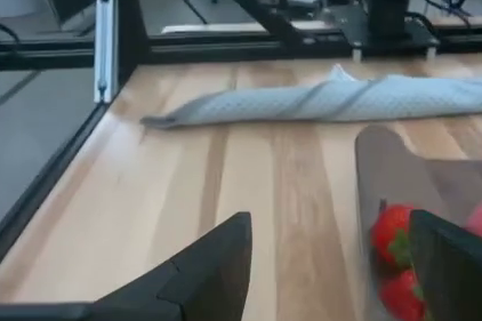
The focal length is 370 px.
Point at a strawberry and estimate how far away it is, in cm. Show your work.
Pixel: (390, 233)
Opposite edges: (390, 264), (392, 204)
Size in the image = √((392 - 390)² + (264 - 204)²) = 60 px
True size ≈ 3.6 cm
Depth = focal length · true size / size in the image = 370 · 3.6 / 60 = 22.2 cm
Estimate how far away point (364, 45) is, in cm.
50.7
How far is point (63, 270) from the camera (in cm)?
24.1
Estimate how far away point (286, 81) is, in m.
0.467
